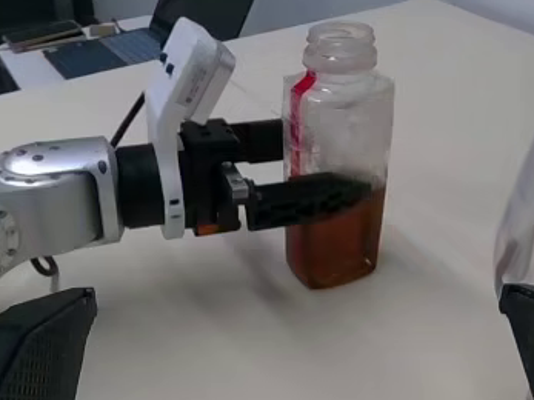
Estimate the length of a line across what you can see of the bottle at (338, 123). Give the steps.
True size ≈ 15.6 cm
Endpoints: (338, 22), (338, 285)
Size in the image = 285 - 22 = 263 px
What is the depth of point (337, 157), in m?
0.33
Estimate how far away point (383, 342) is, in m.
0.35
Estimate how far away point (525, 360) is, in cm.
9.8
